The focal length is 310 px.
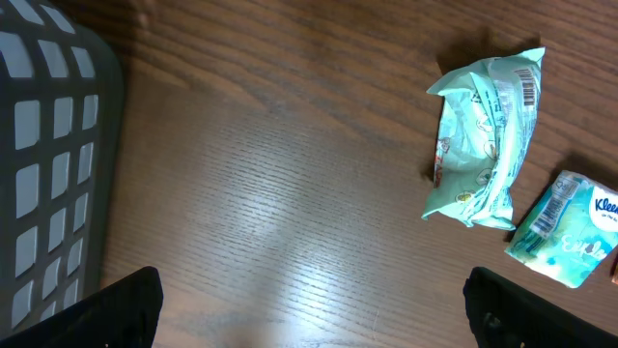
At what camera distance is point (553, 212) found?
0.223 meters

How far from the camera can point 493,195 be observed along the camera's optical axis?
0.658ft

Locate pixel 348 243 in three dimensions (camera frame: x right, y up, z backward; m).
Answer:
(0.031, -0.058, -0.264)

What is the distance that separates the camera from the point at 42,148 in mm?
157

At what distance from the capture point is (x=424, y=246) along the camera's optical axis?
0.260m

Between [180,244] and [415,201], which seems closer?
[415,201]

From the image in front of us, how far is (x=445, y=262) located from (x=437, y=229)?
32 millimetres

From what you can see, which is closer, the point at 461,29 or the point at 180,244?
the point at 461,29

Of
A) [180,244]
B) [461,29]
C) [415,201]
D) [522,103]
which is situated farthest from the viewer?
[180,244]

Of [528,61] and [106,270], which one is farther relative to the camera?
[106,270]

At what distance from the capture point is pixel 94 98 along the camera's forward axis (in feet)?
0.633

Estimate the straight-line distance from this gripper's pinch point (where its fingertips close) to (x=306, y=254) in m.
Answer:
0.177

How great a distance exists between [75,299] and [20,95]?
6.92 inches

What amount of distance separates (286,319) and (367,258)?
0.098 m

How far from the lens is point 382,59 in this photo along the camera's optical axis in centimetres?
22.0

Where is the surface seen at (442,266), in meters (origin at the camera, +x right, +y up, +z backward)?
(0.111, -0.078, -0.264)

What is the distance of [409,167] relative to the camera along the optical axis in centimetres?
24.2

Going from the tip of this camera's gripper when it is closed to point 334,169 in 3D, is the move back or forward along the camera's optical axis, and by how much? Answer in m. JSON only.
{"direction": "forward", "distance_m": 0.151}

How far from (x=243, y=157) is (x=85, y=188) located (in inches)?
4.28

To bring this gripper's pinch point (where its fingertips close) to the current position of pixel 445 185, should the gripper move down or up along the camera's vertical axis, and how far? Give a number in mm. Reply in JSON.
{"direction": "up", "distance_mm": 26}

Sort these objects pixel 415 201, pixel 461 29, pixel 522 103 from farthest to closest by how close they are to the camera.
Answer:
pixel 415 201 > pixel 461 29 > pixel 522 103

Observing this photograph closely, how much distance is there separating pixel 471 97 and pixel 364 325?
215mm

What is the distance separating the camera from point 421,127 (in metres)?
0.232

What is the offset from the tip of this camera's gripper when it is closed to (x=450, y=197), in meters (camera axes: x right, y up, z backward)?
(0.093, 0.018, -0.113)

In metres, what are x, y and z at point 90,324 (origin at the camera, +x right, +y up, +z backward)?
(-0.050, -0.034, -0.070)

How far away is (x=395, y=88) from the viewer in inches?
8.88

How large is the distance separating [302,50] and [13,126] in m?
0.165
